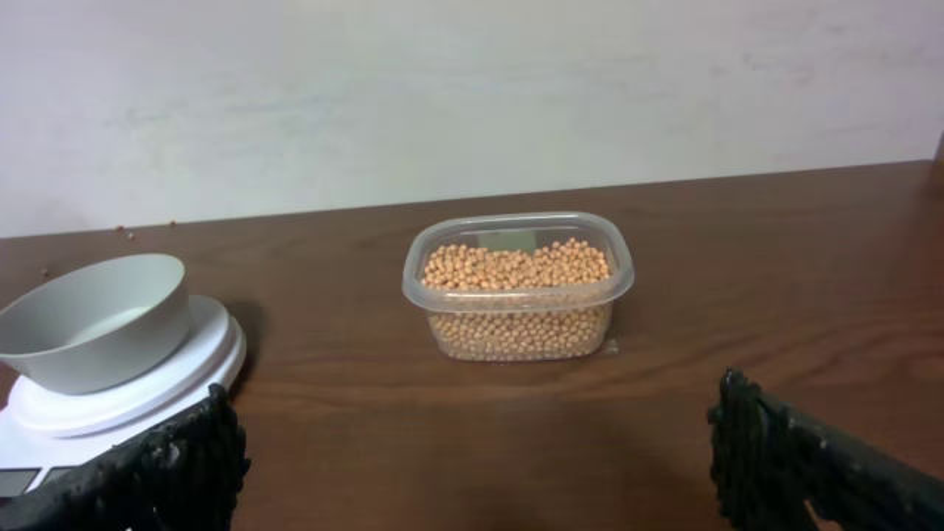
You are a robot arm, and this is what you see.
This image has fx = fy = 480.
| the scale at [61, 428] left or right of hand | left |
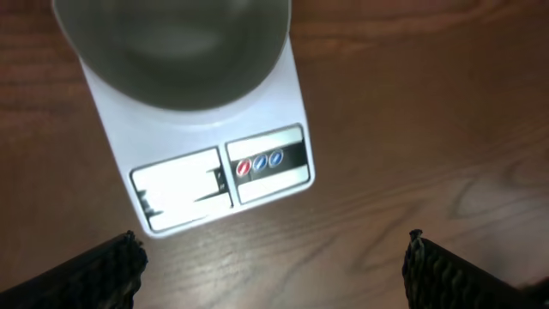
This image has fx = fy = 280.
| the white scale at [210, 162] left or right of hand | left |
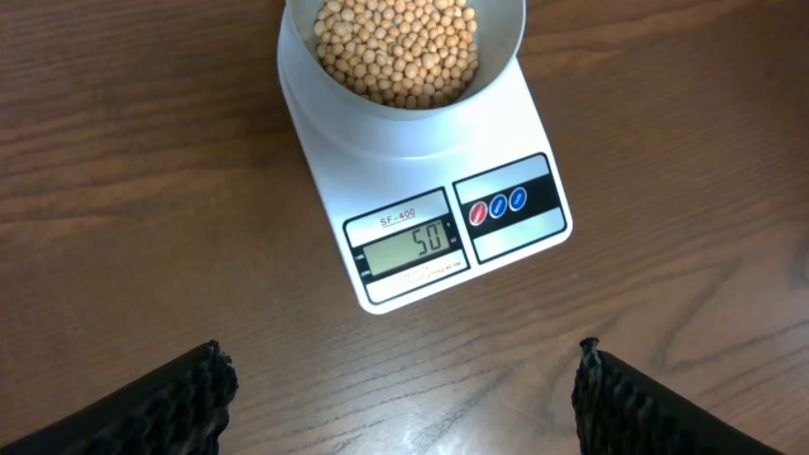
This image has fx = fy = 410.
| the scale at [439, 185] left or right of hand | right |
